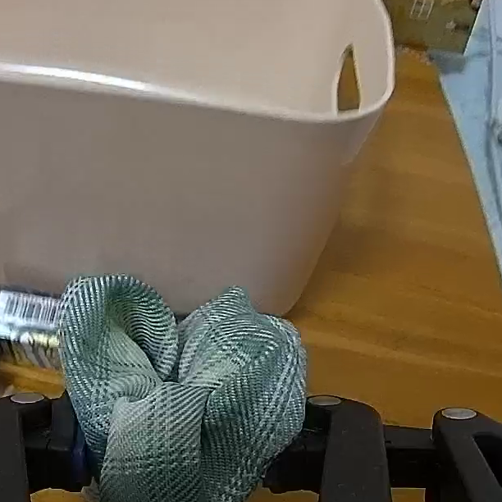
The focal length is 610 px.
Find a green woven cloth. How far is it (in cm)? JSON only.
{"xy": [184, 409], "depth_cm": 9.5}
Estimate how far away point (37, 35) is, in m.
0.377
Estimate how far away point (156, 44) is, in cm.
36.9
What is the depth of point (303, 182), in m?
0.191
